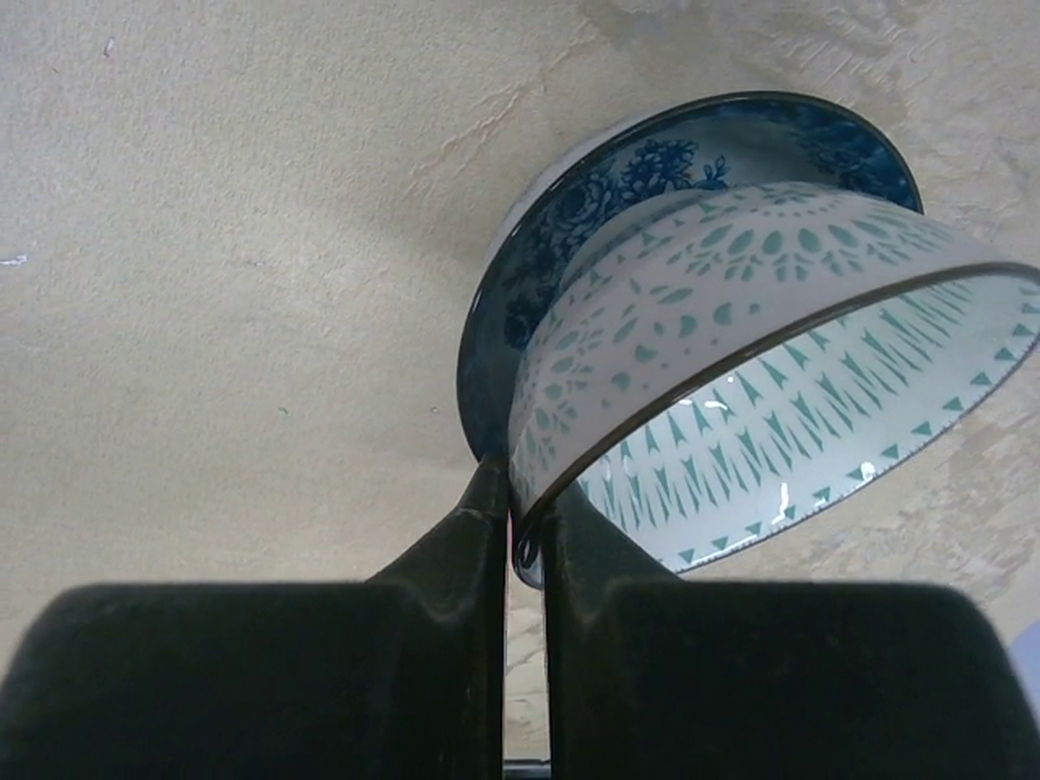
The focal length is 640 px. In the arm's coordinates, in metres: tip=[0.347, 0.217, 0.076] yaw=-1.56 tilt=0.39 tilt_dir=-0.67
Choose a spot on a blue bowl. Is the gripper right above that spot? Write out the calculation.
Blue bowl: pixel (723, 142)
Spot straight below the gripper: (476, 339)
Gap right in the picture ~ 0.040 m
Gap up in the picture ~ 0.070 m
Picture right, in the arm's axes = (cos(yaw), sin(yaw)) = (cos(-1.56), sin(-1.56)) = (0.011, -1.000)
Picture up, in the arm's axes = (-sin(yaw), cos(yaw)) = (1.000, 0.011)
Move = gap right * picture right + gap up * picture up = 0.040 * (0.011, -1.000) + 0.070 * (1.000, 0.011) = (0.070, -0.039) m
Goal = tip + move = (0.347, 0.217) + (0.070, -0.039) = (0.417, 0.178) m
Distance to move = sqrt(0.070**2 + (-0.039)**2) = 0.080 m
Lined up (within 0.02 m)? 0.080 >= 0.02, so no
